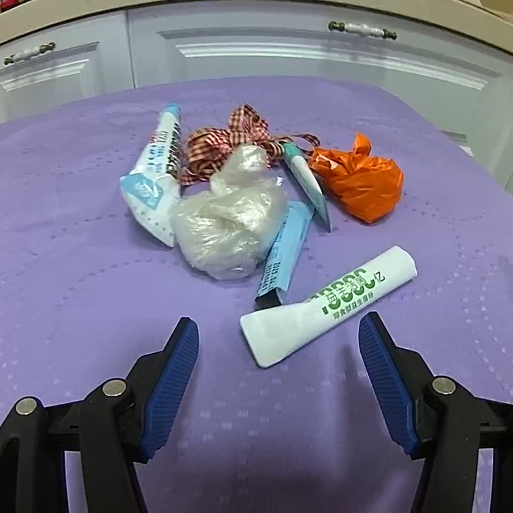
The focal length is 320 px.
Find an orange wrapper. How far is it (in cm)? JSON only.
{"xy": [366, 183], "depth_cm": 18.3}
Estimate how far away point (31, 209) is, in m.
0.189
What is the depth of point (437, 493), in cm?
4.2
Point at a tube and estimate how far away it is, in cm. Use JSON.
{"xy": [277, 331], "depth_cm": 13.1}
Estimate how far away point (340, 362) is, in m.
0.132
